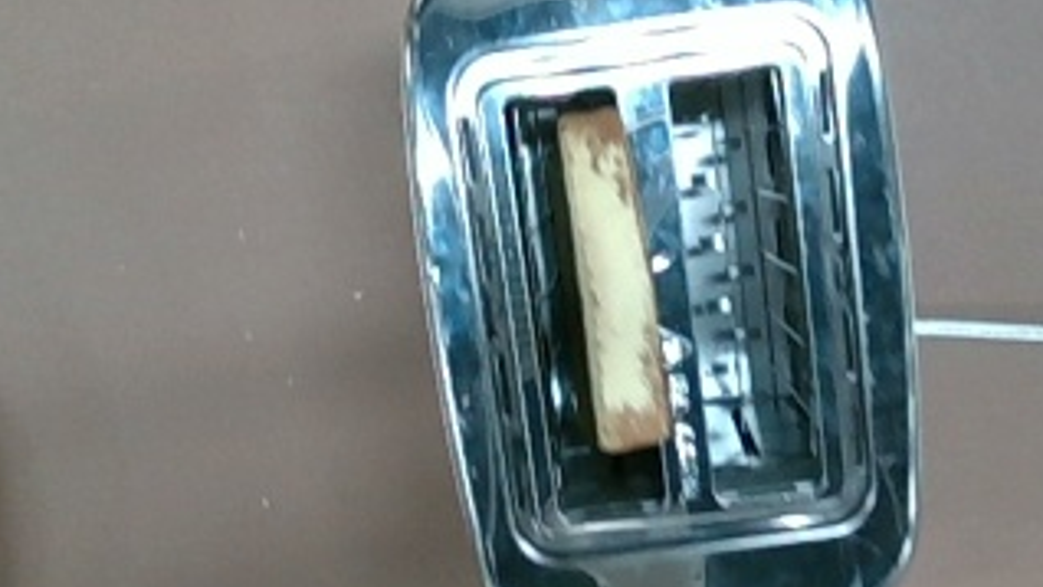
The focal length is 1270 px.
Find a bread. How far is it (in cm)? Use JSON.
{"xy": [605, 277], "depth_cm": 41.7}
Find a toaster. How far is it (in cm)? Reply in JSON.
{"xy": [664, 552], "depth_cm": 41.8}
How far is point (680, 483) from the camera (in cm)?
42.4
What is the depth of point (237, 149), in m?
0.576
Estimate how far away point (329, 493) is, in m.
0.603
